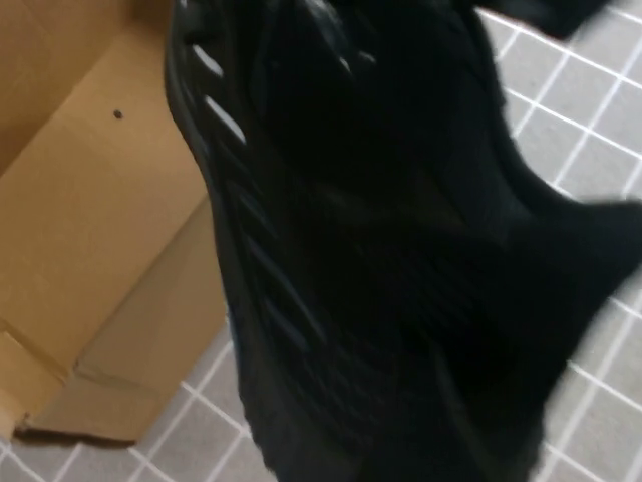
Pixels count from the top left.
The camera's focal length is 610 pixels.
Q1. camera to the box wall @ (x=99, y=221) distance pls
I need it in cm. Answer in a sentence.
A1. The box wall @ (x=99, y=221) has a depth from the camera of 42.9 cm.

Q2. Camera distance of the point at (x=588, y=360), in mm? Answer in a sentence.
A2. The point at (x=588, y=360) sits 364 mm from the camera.

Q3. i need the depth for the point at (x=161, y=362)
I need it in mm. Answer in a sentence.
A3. The point at (x=161, y=362) sits 340 mm from the camera.

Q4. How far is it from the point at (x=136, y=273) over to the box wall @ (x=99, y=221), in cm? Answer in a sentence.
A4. The distance separating the point at (x=136, y=273) and the box wall @ (x=99, y=221) is roughly 5.0 cm.

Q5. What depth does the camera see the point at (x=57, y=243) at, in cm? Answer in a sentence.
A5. The distance from the camera to the point at (x=57, y=243) is 42.7 cm.

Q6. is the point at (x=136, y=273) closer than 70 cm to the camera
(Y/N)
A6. Y.

